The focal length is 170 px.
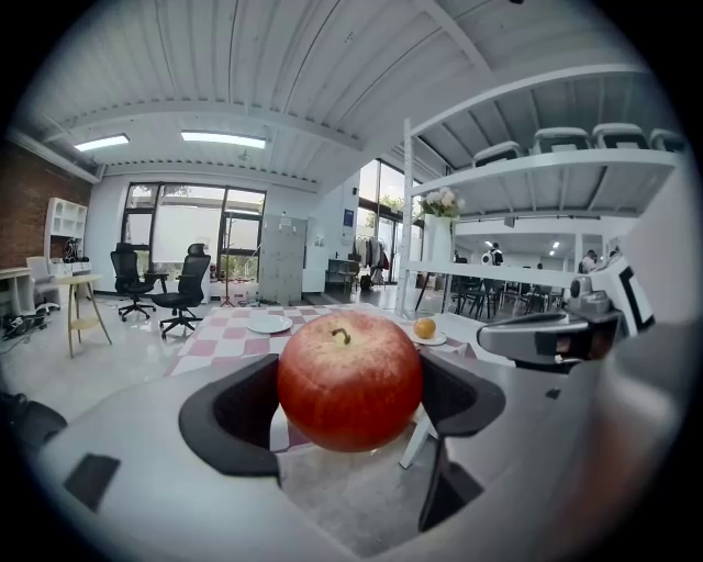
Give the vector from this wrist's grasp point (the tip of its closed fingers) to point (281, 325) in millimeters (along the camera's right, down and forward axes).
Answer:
(-244, 112, 425)

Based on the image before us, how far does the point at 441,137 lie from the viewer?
846 millimetres

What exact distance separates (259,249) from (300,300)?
158.7cm

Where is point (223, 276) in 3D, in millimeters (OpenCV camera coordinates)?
(-2925, -38, 3284)

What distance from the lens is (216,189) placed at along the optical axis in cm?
298.0

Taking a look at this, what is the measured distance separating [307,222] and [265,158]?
1655 mm

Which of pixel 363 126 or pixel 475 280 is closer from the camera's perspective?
pixel 363 126

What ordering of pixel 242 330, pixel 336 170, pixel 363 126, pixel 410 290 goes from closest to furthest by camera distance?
pixel 242 330, pixel 363 126, pixel 336 170, pixel 410 290

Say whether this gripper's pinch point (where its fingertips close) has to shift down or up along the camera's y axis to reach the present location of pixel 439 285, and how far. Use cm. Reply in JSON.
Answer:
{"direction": "down", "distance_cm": 27.9}

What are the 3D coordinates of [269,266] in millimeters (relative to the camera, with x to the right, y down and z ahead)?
(-1691, -243, 3272)

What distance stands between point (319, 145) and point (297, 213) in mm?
1801

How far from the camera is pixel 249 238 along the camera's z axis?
357.7cm

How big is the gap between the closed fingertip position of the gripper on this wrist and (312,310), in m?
0.696

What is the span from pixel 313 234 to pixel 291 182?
143.9 centimetres

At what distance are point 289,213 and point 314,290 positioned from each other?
200.5cm

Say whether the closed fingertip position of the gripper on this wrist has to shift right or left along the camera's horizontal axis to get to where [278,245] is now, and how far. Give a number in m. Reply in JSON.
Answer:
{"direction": "left", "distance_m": 1.538}

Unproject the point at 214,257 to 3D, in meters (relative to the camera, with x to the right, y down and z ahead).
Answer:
(-3.080, -0.464, 3.140)

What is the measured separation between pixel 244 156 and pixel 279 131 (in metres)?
0.696

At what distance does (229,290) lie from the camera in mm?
2832

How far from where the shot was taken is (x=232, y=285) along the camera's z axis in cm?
288.1

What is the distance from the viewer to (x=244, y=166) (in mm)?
2925

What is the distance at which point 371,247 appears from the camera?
4860 millimetres

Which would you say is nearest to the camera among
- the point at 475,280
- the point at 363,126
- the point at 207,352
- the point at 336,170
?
the point at 207,352

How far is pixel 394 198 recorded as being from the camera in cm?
588.5

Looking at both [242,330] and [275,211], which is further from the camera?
[275,211]

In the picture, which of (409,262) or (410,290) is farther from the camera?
(410,290)

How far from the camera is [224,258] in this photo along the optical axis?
3.276 m
